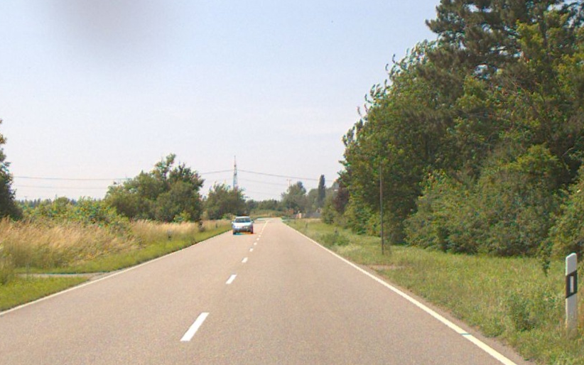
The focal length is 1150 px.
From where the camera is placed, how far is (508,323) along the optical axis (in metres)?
14.7

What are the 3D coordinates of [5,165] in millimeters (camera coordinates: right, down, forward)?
(-12424, -709, 49893)

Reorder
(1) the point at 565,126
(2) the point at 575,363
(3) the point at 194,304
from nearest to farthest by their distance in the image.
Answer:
(2) the point at 575,363 → (3) the point at 194,304 → (1) the point at 565,126

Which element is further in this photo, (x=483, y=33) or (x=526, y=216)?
(x=483, y=33)

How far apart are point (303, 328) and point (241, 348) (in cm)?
254

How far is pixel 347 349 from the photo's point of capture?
43.3 feet

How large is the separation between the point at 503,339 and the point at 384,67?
5228 centimetres

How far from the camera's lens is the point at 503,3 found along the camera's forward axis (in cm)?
5236

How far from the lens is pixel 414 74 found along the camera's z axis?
63.2m

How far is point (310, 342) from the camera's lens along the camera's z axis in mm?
13747

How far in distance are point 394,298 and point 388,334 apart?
19.2ft

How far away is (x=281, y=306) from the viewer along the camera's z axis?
19099mm

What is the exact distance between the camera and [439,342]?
44.9 ft

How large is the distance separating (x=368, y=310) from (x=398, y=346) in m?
4.93

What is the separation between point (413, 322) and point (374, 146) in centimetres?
4682

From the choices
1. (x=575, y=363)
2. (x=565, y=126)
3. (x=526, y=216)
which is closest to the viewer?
(x=575, y=363)

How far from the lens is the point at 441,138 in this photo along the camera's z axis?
61372 mm

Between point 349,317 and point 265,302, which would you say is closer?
point 349,317

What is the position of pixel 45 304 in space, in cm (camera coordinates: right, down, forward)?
(-459, 216, 2143)

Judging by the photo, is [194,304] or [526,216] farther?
[526,216]

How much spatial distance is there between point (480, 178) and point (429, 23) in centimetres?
1237

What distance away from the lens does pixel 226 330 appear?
15.1 meters

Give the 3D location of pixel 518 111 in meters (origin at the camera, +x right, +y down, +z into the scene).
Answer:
(7.70, -2.29, 38.99)
